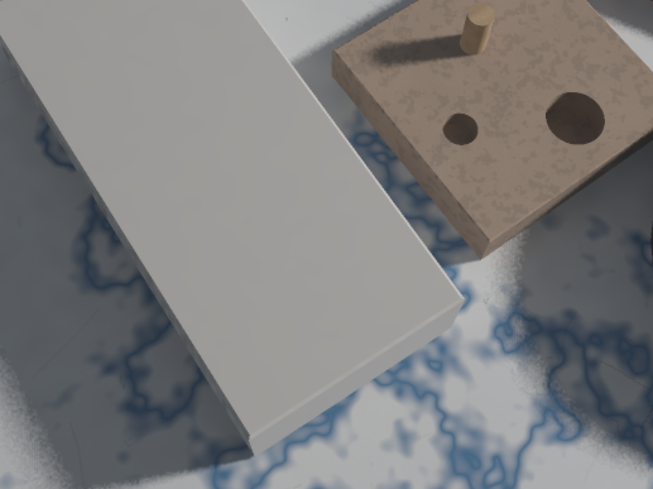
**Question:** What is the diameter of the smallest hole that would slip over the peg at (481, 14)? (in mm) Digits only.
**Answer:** 7

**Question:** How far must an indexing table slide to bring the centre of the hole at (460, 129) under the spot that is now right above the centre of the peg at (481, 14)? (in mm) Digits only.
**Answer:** 27

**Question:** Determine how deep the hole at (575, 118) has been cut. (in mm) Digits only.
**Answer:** 11

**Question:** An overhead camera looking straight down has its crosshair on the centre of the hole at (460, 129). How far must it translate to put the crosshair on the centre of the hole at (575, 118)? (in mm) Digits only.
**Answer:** 32

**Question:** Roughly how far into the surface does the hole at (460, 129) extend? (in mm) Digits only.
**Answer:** 6

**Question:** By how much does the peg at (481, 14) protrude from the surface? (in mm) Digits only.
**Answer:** 15

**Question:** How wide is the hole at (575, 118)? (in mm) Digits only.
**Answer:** 16

